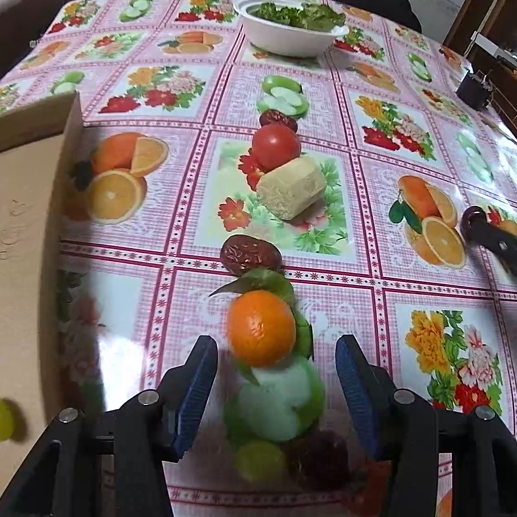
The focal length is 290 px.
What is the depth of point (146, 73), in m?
0.229
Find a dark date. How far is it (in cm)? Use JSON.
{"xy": [318, 458], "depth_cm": 11.7}
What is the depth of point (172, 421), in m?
0.068
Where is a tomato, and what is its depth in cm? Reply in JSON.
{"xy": [276, 146], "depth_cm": 17.5}
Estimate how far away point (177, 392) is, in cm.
7.9
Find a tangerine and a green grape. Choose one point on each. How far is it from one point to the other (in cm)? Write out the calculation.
Tangerine: pixel (261, 328), depth ≈ 11.4 cm
Green grape: pixel (260, 460), depth ≈ 10.1 cm
Gap across the image ≈ 5.7 cm
Depth gap = 11.4 - 10.1 = 1.3 cm
Total distance = sqrt(gap across the image^2 + depth gap^2) = sqrt(5.7^2 + 1.3^2) = 5.8 cm
